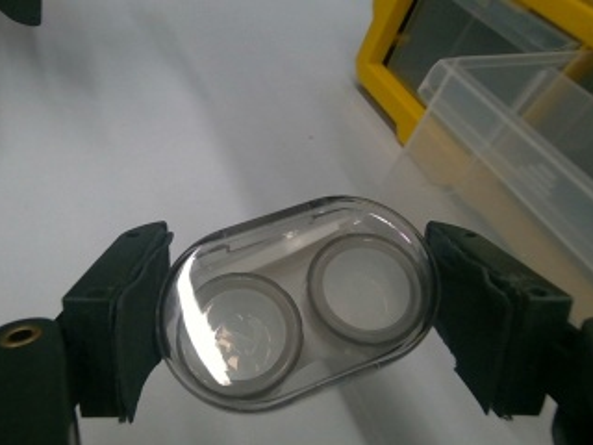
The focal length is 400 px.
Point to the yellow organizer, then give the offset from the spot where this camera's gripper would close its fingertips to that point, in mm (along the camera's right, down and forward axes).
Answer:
(388, 75), offset (71, -120, 203)

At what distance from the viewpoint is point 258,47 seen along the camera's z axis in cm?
33.6

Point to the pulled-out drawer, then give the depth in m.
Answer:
[538,158], 0.134 m

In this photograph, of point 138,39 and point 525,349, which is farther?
point 138,39

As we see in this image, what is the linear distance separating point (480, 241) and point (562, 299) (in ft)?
0.07

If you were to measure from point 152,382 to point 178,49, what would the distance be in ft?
0.82

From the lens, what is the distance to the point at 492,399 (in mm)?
74

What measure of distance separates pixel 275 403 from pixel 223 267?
0.03 m

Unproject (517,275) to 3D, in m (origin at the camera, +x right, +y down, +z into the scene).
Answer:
(0.039, 0.009, 0.075)

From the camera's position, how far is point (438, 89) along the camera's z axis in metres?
0.16

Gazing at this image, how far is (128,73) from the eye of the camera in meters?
0.26

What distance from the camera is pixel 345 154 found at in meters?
0.28

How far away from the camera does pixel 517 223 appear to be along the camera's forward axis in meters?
0.15

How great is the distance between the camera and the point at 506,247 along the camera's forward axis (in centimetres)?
15.9

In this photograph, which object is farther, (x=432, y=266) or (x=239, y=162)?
(x=239, y=162)

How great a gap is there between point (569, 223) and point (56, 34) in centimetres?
31.6

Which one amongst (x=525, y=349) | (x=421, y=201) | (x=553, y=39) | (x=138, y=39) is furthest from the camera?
(x=138, y=39)

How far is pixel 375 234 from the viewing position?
0.269ft

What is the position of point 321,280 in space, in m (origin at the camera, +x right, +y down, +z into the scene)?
(0.005, 0.011, 0.076)
